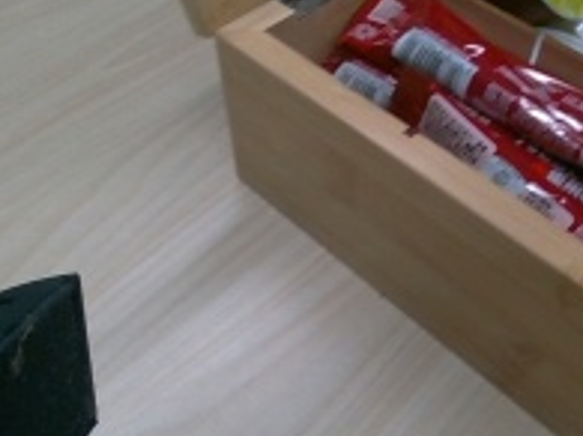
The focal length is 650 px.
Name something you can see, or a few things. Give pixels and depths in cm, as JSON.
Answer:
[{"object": "red sachets", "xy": [548, 144], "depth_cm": 18.9}, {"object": "box wall", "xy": [491, 267], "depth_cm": 18.4}]

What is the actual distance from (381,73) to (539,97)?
2.58 inches

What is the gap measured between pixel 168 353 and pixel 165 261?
0.042 metres

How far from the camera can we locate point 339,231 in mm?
244

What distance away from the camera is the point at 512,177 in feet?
0.600

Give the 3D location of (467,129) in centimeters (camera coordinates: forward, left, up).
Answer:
(18.8, -5.2, 2.6)

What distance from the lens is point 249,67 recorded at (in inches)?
8.92

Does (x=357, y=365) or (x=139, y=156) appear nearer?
(x=357, y=365)

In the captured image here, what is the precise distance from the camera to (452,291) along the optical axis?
207 mm

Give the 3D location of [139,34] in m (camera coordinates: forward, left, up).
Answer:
(0.356, 0.079, 0.096)

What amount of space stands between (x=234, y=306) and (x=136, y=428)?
0.185ft

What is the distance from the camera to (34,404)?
78 millimetres

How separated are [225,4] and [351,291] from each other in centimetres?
11.3

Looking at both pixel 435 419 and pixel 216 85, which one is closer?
pixel 435 419

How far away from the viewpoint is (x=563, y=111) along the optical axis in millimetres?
192

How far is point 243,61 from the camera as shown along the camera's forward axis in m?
0.227

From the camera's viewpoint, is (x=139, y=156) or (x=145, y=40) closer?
(x=139, y=156)

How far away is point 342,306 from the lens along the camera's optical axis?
24.5 centimetres
